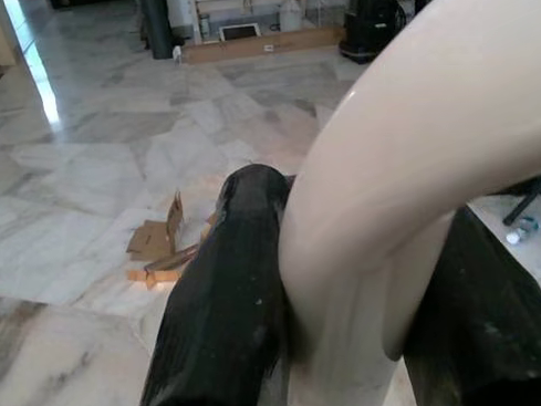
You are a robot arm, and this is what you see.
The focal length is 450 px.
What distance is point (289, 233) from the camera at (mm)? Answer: 62 millimeters
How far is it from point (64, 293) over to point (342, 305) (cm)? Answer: 121.4 centimeters
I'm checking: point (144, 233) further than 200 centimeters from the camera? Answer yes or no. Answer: no
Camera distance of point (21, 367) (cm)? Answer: 97.0 centimeters
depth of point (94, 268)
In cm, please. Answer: 120.0 centimeters
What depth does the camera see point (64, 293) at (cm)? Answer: 113.4 centimeters
